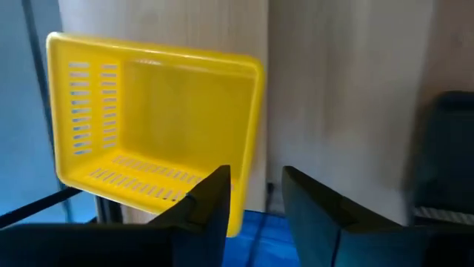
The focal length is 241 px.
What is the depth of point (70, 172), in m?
0.196
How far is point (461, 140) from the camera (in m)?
0.194
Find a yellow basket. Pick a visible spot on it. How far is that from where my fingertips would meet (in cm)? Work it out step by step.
Where the fingertips would meet: at (261, 177), depth ≈ 11.0 cm
Yellow basket: at (152, 133), depth ≈ 22.7 cm
Forward = object depth − fingertip depth = 22.7 − 11.0 = 11.7 cm
Right of the fingertips ≈ -9.2 cm
Down from the fingertips ≈ -2.1 cm
Total distance = √(forward² + right² + down²) = √(11.7² + (-9.2)² + (-2.1)²) = 15.0 cm
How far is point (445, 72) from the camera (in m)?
0.188
